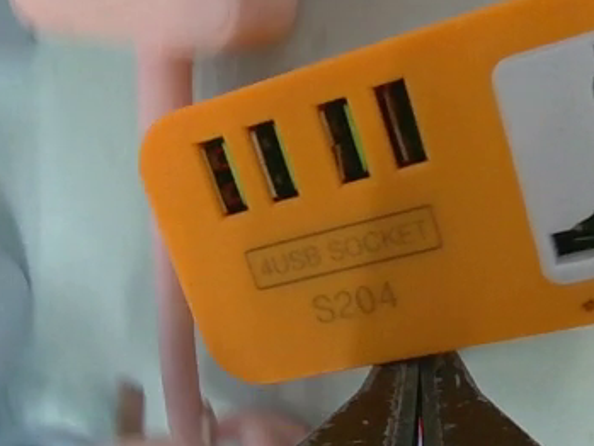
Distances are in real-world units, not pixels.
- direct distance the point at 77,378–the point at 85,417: 0.4 inches
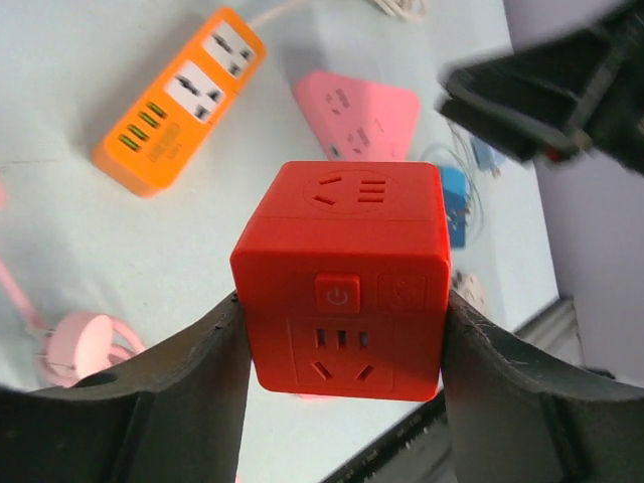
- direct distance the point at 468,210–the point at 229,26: 15.1 inches
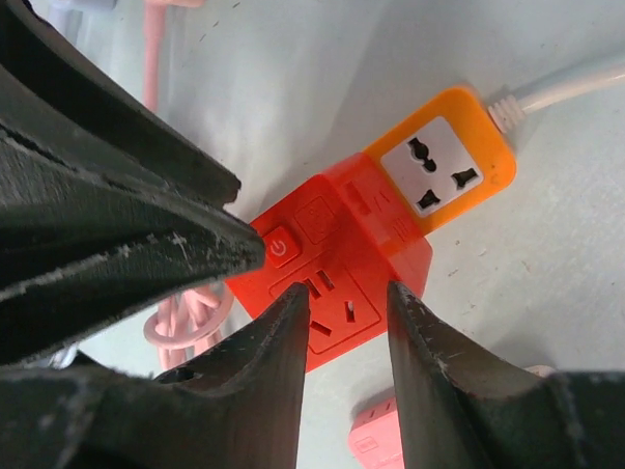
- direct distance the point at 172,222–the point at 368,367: 7.4 inches
